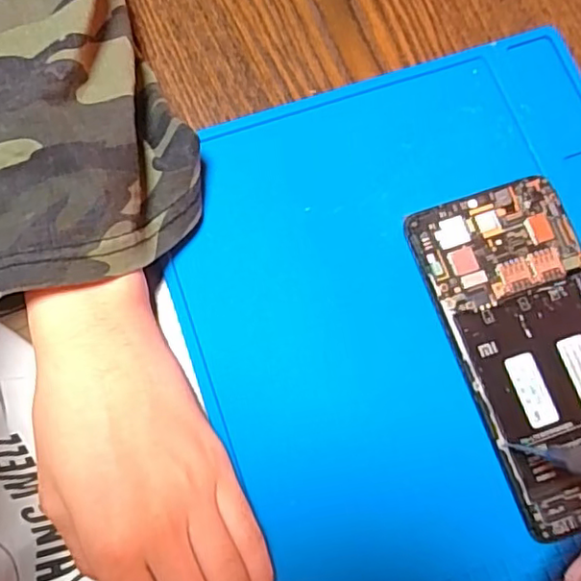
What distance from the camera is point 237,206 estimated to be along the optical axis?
0.289 metres

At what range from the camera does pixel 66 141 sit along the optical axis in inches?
8.86

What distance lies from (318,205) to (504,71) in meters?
0.121

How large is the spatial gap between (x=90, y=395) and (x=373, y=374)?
0.124 metres

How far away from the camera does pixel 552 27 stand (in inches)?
12.93

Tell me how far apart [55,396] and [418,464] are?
0.502ft

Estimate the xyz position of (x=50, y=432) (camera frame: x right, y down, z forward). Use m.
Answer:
(-0.093, 0.054, 0.227)

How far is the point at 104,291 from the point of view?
0.233 m

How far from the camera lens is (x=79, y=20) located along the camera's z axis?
0.781 feet

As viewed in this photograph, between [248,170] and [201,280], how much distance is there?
0.059 m

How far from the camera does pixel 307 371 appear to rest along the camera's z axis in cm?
28.0

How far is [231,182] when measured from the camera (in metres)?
0.290

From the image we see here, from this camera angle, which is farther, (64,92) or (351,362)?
(351,362)

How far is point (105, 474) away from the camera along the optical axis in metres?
0.221

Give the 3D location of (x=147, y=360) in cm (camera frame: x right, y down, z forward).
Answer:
(-5.9, 2.8, 24.1)

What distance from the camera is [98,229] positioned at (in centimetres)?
22.7

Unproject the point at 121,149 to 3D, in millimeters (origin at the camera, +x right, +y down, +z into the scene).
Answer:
(-70, -57, 237)

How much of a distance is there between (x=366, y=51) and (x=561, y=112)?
0.102 metres

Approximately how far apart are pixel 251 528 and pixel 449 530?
85 mm

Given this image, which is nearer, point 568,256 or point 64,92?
point 64,92
